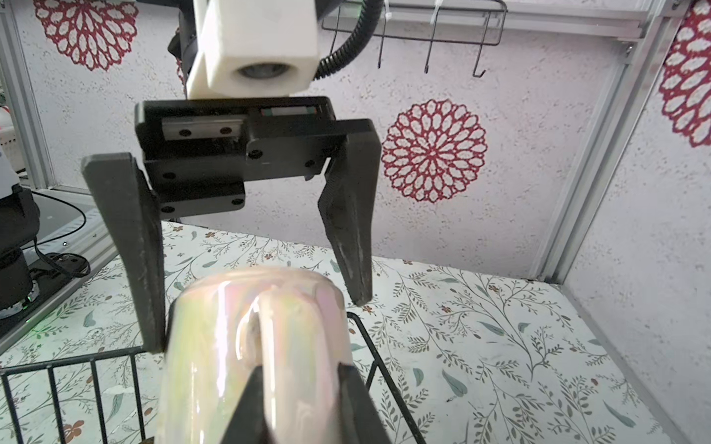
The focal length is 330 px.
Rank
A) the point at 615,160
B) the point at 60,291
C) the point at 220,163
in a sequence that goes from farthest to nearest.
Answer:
1. the point at 615,160
2. the point at 60,291
3. the point at 220,163

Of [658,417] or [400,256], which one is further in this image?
[400,256]

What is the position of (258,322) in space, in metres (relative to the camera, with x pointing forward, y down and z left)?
(0.092, 0.026, 0.028)

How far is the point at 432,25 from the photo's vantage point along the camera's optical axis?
479 millimetres

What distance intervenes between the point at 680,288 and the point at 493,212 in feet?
0.79

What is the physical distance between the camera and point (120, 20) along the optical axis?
50.0 cm

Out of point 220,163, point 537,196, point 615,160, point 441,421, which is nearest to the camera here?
point 220,163

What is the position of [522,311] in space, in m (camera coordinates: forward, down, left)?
(0.531, 0.118, -0.235)

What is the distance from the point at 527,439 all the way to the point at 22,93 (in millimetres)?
940

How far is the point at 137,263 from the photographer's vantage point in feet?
0.41

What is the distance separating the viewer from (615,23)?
47.6 cm

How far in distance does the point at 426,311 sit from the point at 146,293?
16.56 inches

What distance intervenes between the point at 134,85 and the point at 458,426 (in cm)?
68.7

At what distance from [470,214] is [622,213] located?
0.657 ft

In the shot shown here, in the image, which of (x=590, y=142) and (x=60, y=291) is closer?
(x=60, y=291)

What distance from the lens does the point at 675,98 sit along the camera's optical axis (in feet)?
1.55

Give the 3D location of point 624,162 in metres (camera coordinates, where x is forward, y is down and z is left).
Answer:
(0.544, -0.085, -0.386)

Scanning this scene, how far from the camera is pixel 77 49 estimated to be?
1.707ft

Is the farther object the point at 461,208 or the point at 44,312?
the point at 461,208

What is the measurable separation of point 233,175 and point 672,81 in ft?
1.89

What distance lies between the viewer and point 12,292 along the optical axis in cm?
34.4

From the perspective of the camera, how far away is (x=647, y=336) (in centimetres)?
48.2

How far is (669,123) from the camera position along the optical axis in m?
0.48
